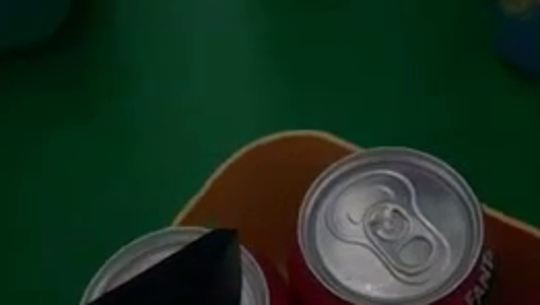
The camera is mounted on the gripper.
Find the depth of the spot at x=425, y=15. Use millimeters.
417 millimetres
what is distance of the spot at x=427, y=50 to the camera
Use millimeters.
399 millimetres
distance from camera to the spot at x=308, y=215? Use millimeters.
200 millimetres
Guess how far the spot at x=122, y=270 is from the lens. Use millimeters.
199 millimetres
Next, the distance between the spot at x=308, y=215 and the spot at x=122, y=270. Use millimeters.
56 millimetres
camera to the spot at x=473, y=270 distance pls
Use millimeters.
183 millimetres
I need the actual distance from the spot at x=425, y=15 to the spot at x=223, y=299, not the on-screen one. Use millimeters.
355 millimetres
